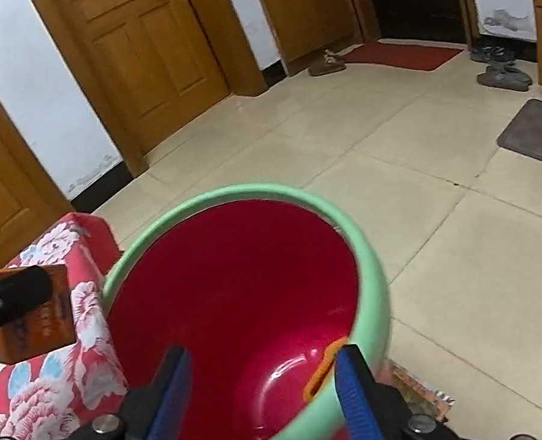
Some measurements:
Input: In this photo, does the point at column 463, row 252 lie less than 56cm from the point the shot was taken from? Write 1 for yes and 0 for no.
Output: 0
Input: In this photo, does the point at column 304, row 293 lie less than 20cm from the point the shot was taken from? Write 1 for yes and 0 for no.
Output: 0
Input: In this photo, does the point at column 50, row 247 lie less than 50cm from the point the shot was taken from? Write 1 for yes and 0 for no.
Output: 1
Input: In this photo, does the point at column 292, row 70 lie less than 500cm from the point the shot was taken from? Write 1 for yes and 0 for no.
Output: 1
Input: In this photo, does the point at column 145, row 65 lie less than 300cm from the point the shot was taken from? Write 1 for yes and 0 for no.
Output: 1
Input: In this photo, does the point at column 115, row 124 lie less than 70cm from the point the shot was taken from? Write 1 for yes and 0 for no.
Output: 0
